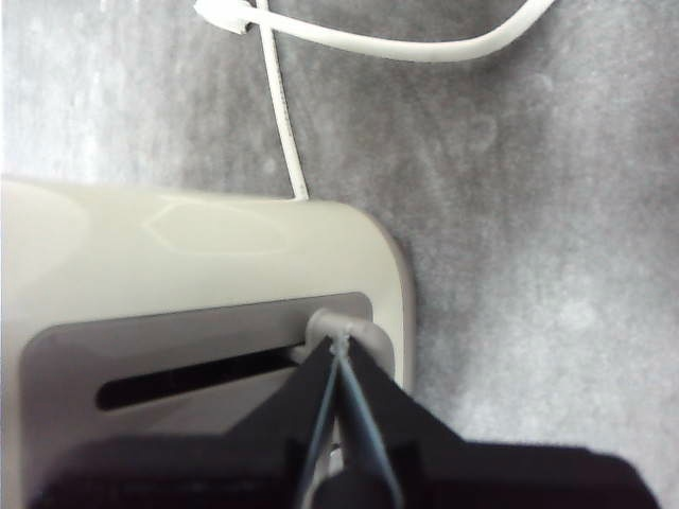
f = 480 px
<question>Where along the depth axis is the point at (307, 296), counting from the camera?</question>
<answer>154 mm</answer>
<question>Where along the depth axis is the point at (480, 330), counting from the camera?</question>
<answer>197 mm</answer>
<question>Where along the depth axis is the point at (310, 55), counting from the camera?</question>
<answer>265 mm</answer>
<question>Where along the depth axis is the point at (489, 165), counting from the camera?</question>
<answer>192 mm</answer>
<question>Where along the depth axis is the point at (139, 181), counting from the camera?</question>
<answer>429 mm</answer>
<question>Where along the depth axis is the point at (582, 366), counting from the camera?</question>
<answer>170 mm</answer>
